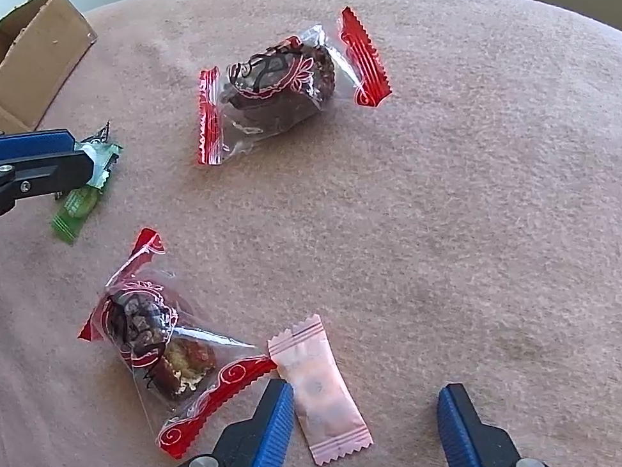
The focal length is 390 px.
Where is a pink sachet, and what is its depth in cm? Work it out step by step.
Location: (334, 429)
Edges: (291, 328), (345, 454)
Apparent size = √((345 − 291)² + (454 − 328)²) = 137 px
Actual size ≈ 4.7 cm
Depth = focal length × actual size / apparent size = 390 × 4.7 / 137 = 13.4 cm
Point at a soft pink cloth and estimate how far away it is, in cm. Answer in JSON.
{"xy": [562, 224], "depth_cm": 13.0}
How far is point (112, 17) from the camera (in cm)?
21.7
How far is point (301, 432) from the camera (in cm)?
12.9
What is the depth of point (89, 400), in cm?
14.3
